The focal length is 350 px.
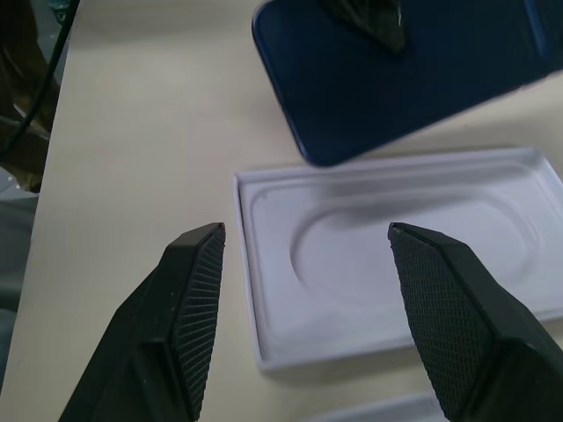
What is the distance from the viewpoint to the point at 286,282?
6.36 inches

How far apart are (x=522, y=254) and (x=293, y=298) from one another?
11.8 centimetres

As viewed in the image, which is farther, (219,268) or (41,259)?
(41,259)

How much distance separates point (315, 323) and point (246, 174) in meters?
0.09

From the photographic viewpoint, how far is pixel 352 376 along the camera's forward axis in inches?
5.52

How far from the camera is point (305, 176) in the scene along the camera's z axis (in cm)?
19.0

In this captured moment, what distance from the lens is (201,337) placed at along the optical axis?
0.236ft

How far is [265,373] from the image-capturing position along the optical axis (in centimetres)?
14.1

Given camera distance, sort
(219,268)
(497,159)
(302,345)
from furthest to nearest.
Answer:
(497,159)
(302,345)
(219,268)

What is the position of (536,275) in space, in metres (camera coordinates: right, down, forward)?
(0.125, 0.031, 0.166)

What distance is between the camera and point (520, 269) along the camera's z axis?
168 mm

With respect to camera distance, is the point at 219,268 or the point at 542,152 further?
the point at 542,152

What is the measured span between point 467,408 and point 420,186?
14.1 centimetres

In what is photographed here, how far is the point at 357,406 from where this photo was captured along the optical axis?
0.436ft

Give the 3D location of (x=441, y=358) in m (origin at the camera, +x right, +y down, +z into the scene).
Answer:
(0.034, 0.031, 0.072)

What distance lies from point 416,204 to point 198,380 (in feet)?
0.49

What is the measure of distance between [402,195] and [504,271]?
0.198ft

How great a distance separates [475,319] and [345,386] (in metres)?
0.09

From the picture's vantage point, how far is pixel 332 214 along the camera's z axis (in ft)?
0.59

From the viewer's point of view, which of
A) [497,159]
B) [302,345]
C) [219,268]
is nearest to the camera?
[219,268]

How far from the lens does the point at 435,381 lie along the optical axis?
0.07m

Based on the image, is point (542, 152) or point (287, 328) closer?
point (287, 328)

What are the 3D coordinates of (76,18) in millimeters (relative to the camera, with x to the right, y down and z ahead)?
(-155, -148, 265)
